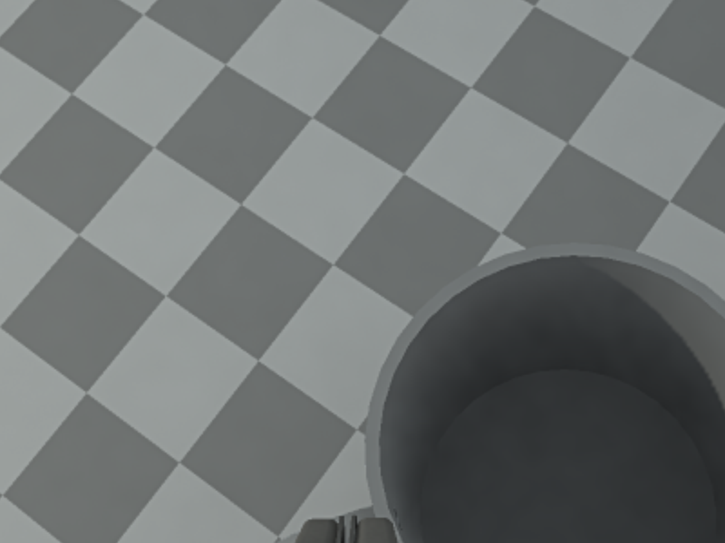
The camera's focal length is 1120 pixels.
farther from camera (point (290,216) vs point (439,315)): point (290,216)
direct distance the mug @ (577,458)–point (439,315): 9.2 cm
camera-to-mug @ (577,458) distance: 31.3 cm
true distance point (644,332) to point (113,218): 18.0 cm
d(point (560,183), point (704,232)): 4.7 cm
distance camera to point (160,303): 35.3 cm
